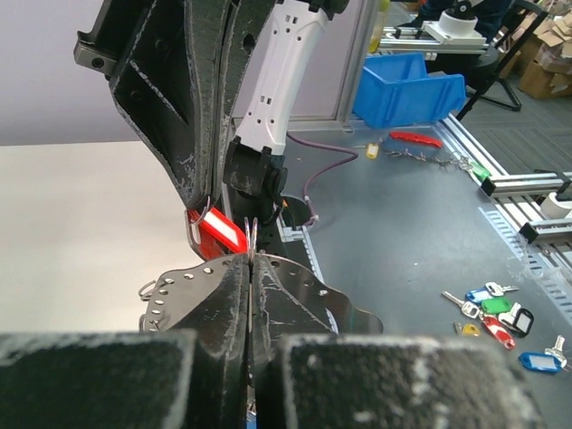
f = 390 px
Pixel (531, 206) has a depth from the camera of 76.6 cm.
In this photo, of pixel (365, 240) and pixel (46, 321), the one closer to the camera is pixel (46, 321).
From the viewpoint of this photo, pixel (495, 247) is 67.5 cm away.
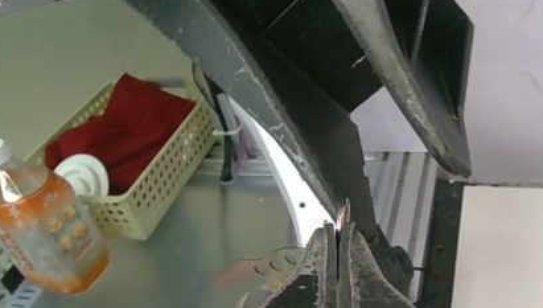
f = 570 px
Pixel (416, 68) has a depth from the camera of 16.7 cm.
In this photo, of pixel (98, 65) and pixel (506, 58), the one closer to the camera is pixel (506, 58).
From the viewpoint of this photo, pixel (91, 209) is 74.9 cm away.
